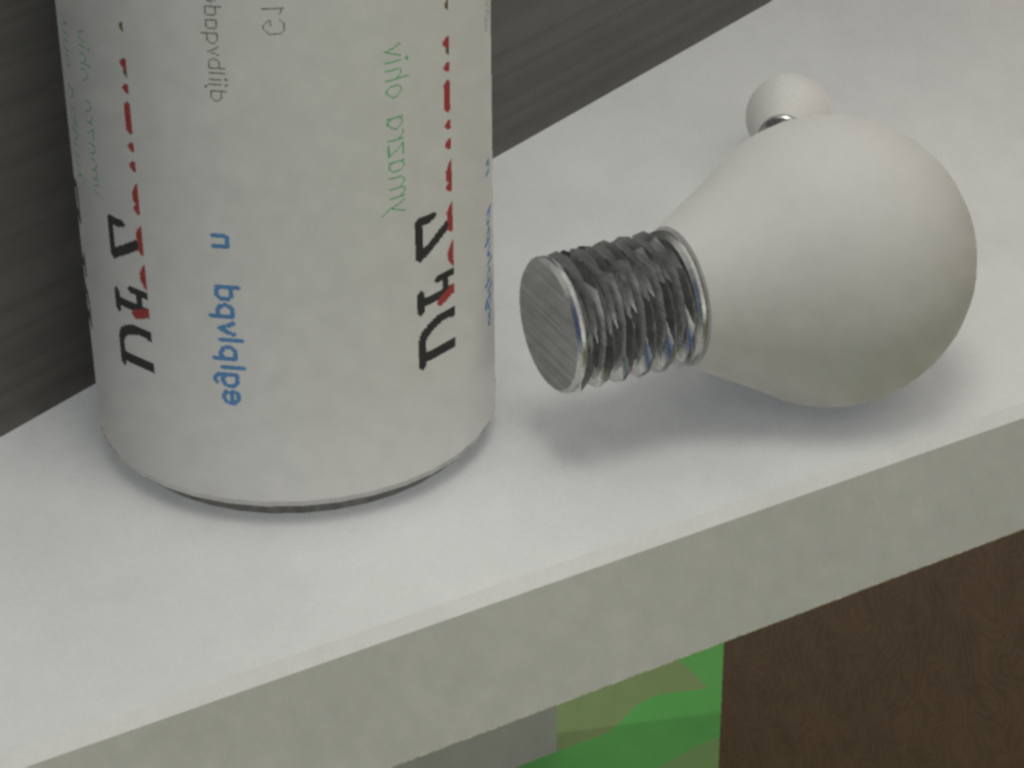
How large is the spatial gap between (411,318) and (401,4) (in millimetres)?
57

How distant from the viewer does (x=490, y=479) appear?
43.3 centimetres

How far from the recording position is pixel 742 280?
0.423 metres

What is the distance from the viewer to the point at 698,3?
2.016ft

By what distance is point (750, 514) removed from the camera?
42.6cm

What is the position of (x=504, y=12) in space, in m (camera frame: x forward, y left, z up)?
(0.544, 0.002, 0.084)

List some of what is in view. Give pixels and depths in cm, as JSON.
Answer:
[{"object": "bulb", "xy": [773, 273], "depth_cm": 42.2}]

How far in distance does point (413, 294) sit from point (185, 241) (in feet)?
0.131

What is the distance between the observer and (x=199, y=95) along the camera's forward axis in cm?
38.1

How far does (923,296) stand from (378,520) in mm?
104

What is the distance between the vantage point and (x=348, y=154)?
38.8 centimetres

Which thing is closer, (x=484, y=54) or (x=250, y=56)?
(x=250, y=56)

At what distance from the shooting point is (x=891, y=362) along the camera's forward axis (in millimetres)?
430

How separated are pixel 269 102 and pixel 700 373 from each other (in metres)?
0.122

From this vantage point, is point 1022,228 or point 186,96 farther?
point 1022,228

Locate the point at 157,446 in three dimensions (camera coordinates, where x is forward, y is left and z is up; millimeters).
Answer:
(420, 62, -11)

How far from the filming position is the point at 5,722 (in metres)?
0.371

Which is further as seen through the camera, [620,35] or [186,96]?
[620,35]
